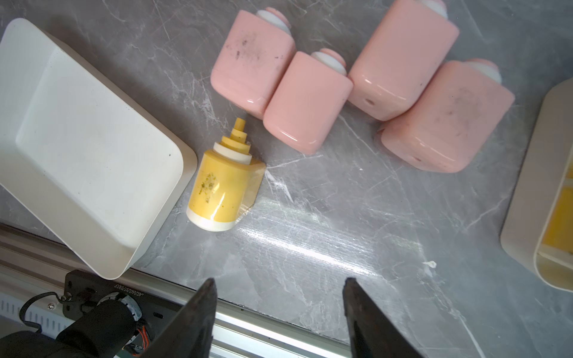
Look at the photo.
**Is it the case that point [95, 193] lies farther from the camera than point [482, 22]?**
yep

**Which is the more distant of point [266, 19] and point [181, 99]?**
point [181, 99]

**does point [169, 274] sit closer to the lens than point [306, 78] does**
nope

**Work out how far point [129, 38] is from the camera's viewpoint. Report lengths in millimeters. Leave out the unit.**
257

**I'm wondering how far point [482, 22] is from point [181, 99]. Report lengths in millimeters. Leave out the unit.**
337

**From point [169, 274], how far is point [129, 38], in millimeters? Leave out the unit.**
296

